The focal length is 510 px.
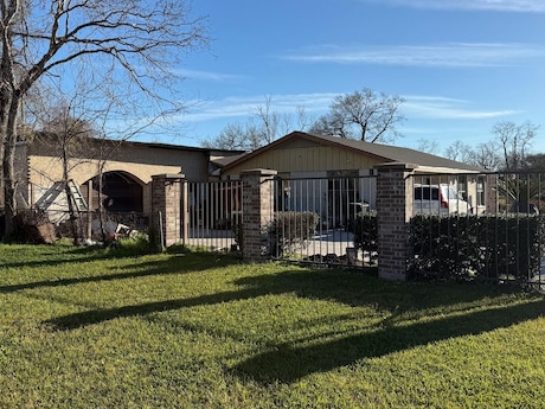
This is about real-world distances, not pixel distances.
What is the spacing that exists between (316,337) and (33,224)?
11535 mm

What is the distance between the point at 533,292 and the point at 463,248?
1069mm

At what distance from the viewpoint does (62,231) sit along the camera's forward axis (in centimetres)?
1496

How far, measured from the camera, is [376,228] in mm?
9193

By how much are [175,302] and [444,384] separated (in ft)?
12.0

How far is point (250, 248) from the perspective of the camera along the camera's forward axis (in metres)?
9.95

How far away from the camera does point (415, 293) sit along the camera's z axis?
7068mm

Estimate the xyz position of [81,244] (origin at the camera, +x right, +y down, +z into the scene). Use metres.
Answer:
(-5.02, 1.06, 13.22)

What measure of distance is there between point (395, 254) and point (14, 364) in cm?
556

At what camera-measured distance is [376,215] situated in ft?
29.6

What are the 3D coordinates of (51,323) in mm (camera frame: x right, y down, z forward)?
(-2450, 1313, 5604)

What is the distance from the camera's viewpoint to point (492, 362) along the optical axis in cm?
438

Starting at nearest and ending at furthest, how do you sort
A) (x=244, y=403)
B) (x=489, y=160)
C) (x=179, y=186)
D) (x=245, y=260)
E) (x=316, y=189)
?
1. (x=244, y=403)
2. (x=245, y=260)
3. (x=179, y=186)
4. (x=316, y=189)
5. (x=489, y=160)

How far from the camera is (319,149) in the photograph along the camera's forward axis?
23.5 m

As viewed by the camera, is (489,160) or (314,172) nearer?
(314,172)

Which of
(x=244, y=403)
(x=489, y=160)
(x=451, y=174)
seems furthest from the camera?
(x=489, y=160)

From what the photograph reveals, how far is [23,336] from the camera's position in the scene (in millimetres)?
5103

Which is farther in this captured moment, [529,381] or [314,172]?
[314,172]

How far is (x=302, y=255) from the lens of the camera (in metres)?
10.4

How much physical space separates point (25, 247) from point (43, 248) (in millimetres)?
619

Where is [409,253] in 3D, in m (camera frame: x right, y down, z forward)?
(2.11, 0.75, 8.08)

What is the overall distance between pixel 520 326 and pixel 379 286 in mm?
2342
